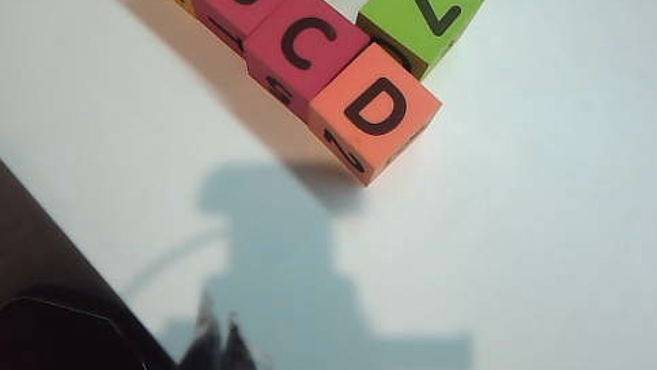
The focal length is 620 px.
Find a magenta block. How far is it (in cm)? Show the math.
Pixel: (304, 42)
Edges: (268, 89), (334, 9)
Size in the image = √((334 − 268)² + (89 − 9)²) = 104 px
Actual size ≈ 6.0 cm
Distance from the camera = focal length × actual size / size in the image = 620 × 6.0 / 104 = 35.8 cm
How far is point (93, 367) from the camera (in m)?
0.931
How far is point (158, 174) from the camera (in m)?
0.370
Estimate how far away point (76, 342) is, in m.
0.945
